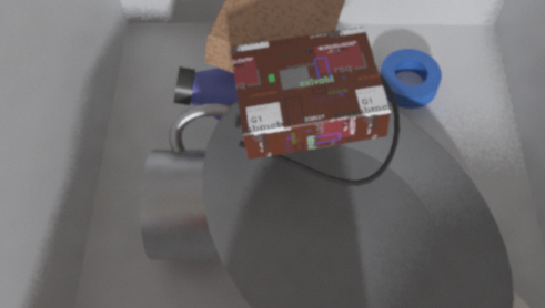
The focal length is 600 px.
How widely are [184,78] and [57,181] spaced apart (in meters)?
0.121

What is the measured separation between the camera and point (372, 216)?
0.439 meters

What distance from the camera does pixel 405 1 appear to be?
0.590 metres

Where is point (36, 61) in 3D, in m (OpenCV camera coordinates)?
(-0.157, -0.062, 0.414)

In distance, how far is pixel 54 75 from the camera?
0.445 m

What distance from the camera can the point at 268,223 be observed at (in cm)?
39.2

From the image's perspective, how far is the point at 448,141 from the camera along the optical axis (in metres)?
0.548

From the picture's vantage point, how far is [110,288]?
1.618 ft

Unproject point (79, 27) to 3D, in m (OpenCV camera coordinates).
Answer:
(-0.154, -0.102, 0.493)

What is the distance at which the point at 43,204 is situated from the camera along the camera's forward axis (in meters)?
0.428

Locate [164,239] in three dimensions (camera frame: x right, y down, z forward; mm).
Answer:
(-77, 62, 443)

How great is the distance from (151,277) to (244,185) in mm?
150

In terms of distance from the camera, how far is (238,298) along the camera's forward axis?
1.590ft

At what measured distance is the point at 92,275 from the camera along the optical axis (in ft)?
1.638
